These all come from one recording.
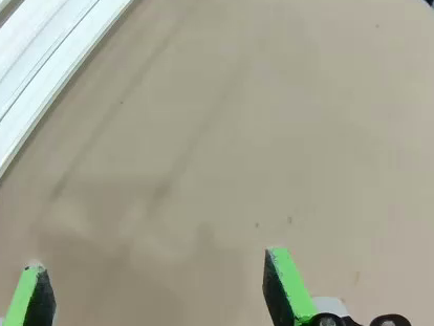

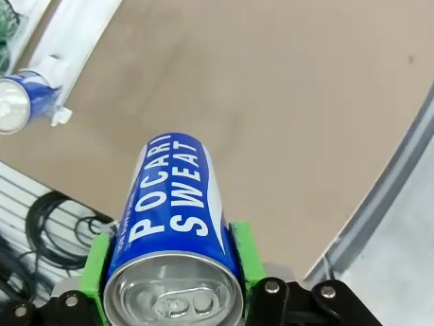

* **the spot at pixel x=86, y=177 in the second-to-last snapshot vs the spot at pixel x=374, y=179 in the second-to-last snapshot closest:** The spot at pixel x=86, y=177 in the second-to-last snapshot
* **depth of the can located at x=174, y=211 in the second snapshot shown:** 12.4 cm
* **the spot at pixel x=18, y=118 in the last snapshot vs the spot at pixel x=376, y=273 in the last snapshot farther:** The spot at pixel x=376, y=273 in the last snapshot
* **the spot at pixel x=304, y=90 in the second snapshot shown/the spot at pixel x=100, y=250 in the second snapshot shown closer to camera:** The spot at pixel x=100, y=250 in the second snapshot shown
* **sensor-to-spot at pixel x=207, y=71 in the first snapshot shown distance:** 27.2 cm
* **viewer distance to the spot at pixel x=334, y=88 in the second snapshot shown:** 48.2 cm
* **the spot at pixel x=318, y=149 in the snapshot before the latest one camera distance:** 29.1 cm
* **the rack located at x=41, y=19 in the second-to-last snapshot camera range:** 23.5 cm
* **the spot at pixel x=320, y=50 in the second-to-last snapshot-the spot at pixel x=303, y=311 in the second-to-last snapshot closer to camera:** The spot at pixel x=303, y=311 in the second-to-last snapshot
